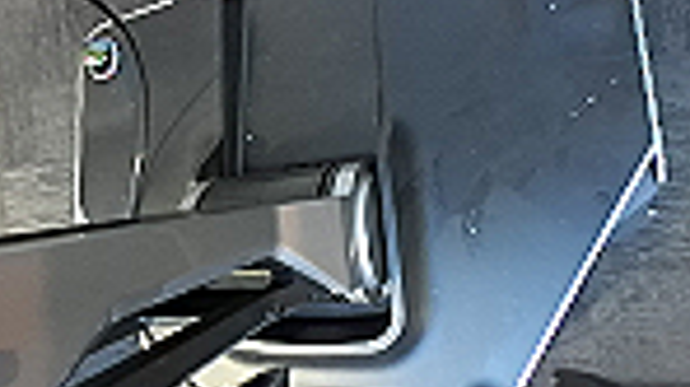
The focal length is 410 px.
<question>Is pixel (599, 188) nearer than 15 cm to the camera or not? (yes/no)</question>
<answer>No.</answer>
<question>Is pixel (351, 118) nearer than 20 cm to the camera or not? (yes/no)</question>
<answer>No.</answer>
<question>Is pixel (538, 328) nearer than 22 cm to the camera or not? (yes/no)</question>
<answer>No.</answer>
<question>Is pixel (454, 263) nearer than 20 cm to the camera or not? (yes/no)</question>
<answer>No.</answer>
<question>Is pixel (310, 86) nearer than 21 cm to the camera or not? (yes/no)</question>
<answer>No.</answer>
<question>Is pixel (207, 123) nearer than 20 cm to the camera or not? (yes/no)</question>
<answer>No.</answer>
